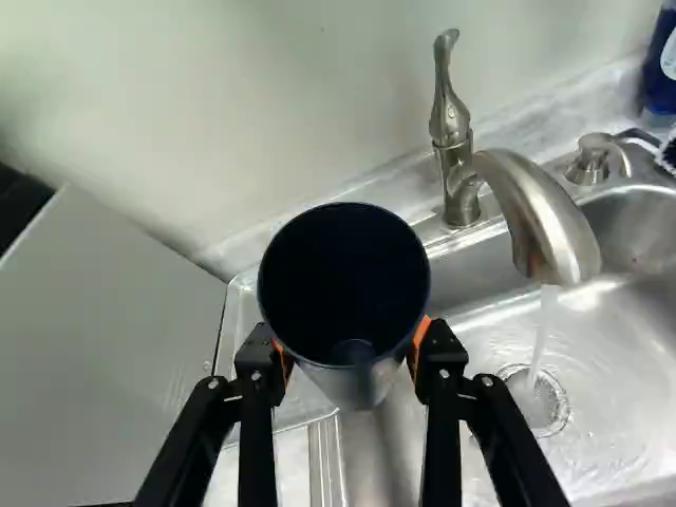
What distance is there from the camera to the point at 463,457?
0.42m

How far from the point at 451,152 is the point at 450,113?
4.4 centimetres

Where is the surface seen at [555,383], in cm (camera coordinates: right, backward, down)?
(35.8, -43.5, 20.9)

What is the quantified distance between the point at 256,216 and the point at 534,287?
567 millimetres

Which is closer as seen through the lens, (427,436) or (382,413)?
(427,436)

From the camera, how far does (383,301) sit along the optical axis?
185mm

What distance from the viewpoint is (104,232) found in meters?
0.35

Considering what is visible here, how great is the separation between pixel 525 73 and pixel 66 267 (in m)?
0.67

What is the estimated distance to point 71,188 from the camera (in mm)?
330

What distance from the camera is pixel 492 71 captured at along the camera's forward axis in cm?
36.3

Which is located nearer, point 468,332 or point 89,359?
point 89,359

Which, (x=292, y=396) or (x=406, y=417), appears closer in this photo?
(x=292, y=396)

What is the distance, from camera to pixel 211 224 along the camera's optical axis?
0.50 meters

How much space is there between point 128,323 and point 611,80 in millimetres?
784

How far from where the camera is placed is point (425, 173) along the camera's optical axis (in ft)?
1.47

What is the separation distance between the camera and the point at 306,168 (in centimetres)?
43.8

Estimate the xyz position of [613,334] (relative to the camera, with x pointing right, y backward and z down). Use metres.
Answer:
(0.460, -0.432, 0.123)

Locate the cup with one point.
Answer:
(342, 270)
